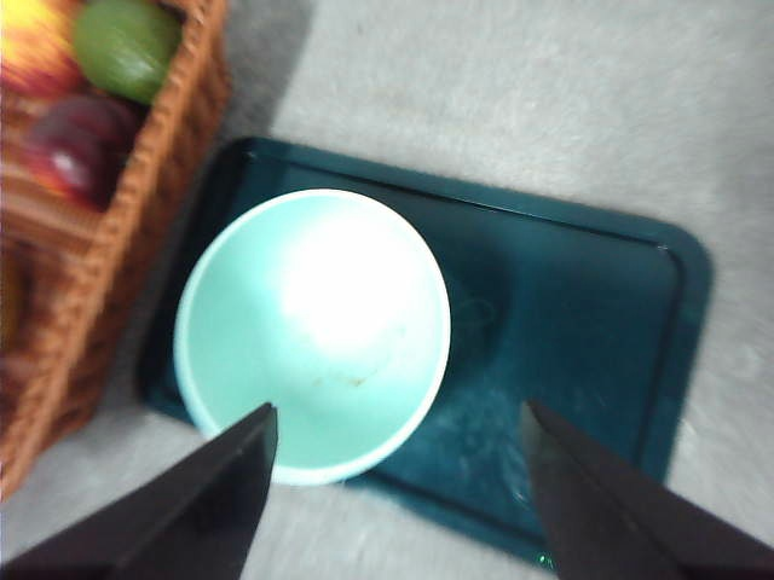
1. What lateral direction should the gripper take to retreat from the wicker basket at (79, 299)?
right
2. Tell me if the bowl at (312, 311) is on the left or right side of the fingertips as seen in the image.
left
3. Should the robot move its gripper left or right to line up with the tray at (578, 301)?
right
